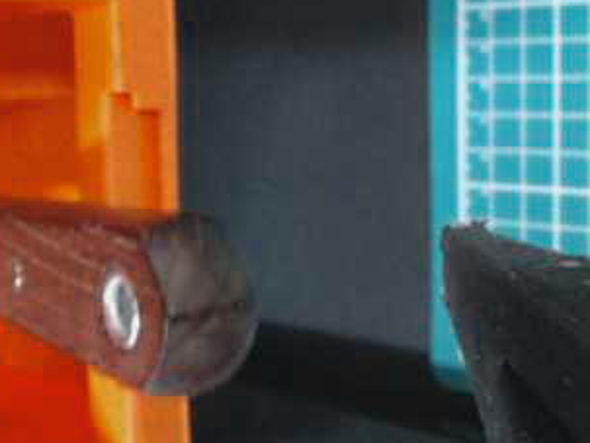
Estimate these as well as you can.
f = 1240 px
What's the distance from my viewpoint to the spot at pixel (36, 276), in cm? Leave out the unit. 20.0
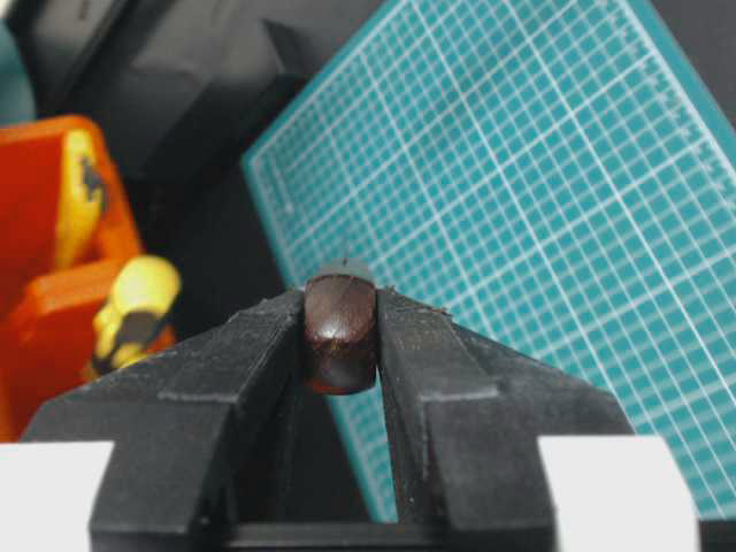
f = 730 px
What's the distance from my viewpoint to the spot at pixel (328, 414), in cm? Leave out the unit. 50.6
